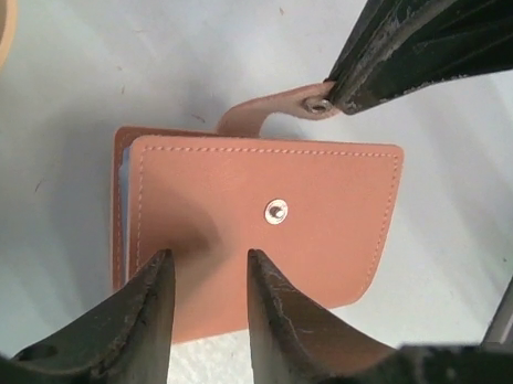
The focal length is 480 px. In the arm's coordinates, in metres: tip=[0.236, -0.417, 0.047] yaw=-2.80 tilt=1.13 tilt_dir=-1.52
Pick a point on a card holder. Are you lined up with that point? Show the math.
Card holder: at (217, 194)
Where the gripper would land if it went straight down: (195, 260)
Error right in the image ≈ 0.003 m
Error up in the image ≈ 0.021 m
Image right, in the arm's axes = (cos(yaw), sin(yaw)) = (cos(-2.80), sin(-2.80)) = (-0.942, -0.335)
Image up, in the arm's axes = (-sin(yaw), cos(yaw)) = (0.335, -0.942)
Move = error right * image right + error up * image up = 0.003 * (-0.942, -0.335) + 0.021 * (0.335, -0.942) = (0.004, -0.021) m
New position = tip + move = (0.236, -0.417) + (0.004, -0.021) = (0.240, -0.438) m
Distance to move = sqrt(0.004^2 + (-0.021)^2) = 0.021 m
Lined up (within 0.02 m)? 0.021 >= 0.02, so no
